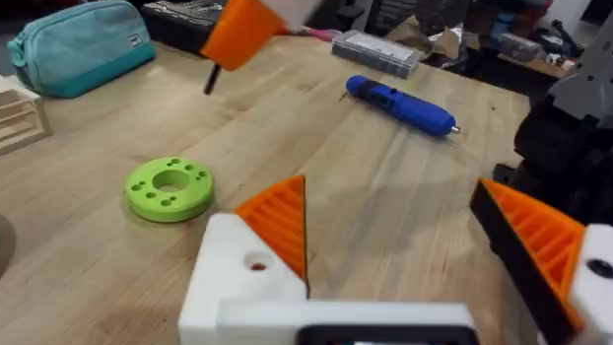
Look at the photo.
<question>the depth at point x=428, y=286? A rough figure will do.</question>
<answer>It's roughly 36 cm from the lens.</answer>
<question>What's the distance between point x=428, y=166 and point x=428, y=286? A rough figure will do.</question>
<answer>Around 22 cm, point to point.</answer>
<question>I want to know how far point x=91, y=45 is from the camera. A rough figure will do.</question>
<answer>Point x=91, y=45 sits about 53 cm away.</answer>
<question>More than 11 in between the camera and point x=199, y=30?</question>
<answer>yes</answer>
